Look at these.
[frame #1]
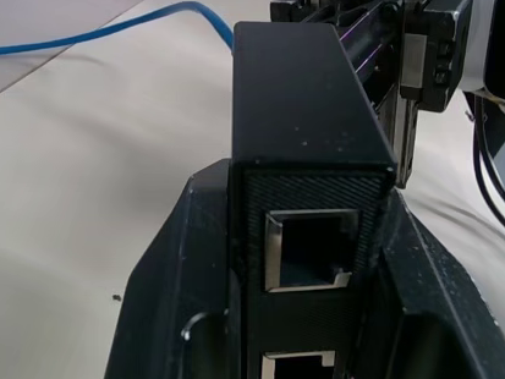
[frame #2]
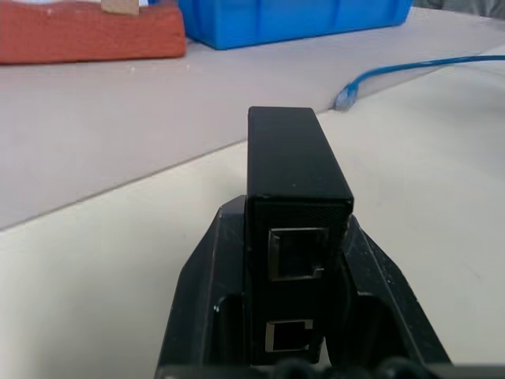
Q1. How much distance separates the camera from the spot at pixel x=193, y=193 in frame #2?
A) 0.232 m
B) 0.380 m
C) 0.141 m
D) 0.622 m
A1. C) 0.141 m

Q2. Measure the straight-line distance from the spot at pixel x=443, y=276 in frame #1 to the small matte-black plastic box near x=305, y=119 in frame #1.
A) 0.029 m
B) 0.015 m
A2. A) 0.029 m

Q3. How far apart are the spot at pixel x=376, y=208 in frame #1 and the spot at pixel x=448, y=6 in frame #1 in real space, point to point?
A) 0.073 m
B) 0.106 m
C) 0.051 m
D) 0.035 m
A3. B) 0.106 m

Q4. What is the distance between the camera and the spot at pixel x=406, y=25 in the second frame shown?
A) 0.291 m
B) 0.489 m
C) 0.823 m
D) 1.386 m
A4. B) 0.489 m

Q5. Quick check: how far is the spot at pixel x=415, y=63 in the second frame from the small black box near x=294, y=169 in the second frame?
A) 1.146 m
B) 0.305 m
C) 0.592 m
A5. B) 0.305 m

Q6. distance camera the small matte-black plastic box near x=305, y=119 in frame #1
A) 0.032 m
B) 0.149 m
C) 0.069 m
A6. C) 0.069 m

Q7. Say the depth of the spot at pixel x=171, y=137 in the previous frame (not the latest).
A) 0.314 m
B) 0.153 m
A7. A) 0.314 m

